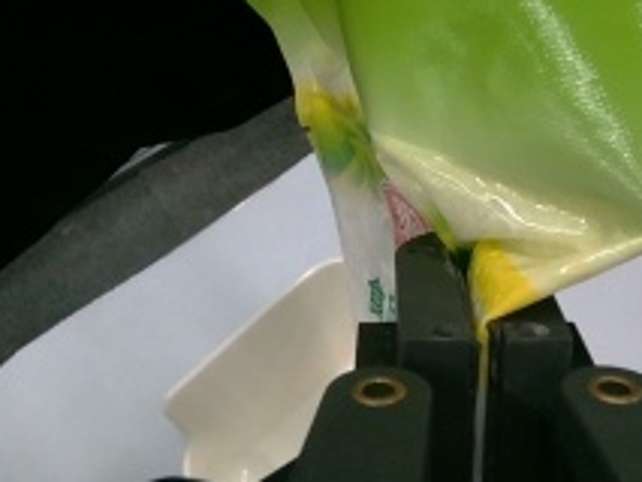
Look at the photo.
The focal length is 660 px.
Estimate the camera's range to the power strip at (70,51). There isn't a power strip in this view.
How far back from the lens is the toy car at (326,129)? I don't see any toy car in this image.
The tray at (269,393) to the point at (592,320), how far? The vector from the tray at (269,393) to the point at (592,320) has a length of 19.7cm.
